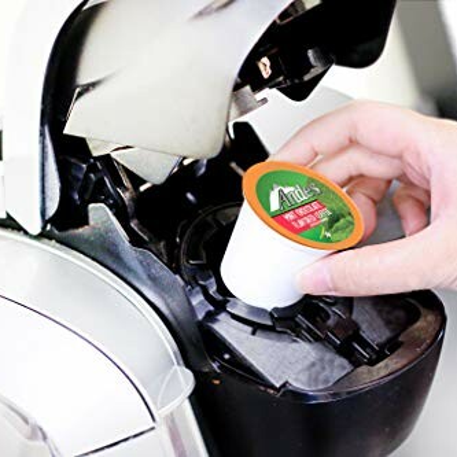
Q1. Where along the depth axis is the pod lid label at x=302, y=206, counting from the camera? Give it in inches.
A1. Roughly 19.5 inches from the viewpoint.

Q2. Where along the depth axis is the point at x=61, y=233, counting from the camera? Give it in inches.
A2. Roughly 19.9 inches from the viewpoint.

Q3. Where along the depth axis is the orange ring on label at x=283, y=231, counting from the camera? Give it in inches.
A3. Roughly 18.7 inches from the viewpoint.

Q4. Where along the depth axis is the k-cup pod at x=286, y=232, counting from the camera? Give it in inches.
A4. Roughly 18.8 inches from the viewpoint.

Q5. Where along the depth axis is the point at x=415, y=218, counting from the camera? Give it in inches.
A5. Roughly 23.4 inches from the viewpoint.

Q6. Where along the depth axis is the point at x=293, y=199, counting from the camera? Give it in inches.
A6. Roughly 19.5 inches from the viewpoint.

